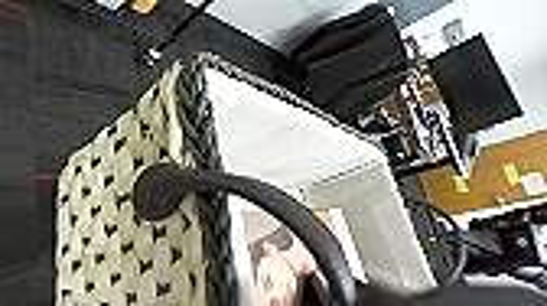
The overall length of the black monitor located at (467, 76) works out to 56 cm.
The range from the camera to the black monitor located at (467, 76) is 185 cm.
